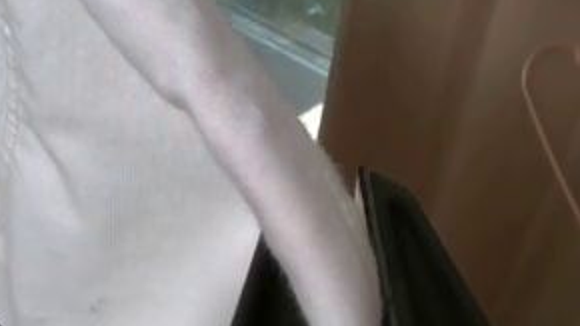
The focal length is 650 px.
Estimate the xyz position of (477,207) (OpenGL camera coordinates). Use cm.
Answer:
(20.6, -4.9, -71.3)

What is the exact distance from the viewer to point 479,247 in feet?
2.478

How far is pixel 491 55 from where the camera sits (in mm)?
616

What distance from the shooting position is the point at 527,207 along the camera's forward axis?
2.332 ft

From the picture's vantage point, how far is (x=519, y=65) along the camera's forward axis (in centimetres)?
61.1

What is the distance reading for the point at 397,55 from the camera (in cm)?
72.7

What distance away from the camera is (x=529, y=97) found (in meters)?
0.616

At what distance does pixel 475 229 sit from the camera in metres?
0.736

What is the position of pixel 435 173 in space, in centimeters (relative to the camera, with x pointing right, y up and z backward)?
(16.4, -1.2, -73.3)

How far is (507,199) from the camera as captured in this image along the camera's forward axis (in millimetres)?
707

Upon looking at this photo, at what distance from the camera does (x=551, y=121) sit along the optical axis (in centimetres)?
62.7

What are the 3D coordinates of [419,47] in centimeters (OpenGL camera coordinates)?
(14.0, 12.5, -71.7)
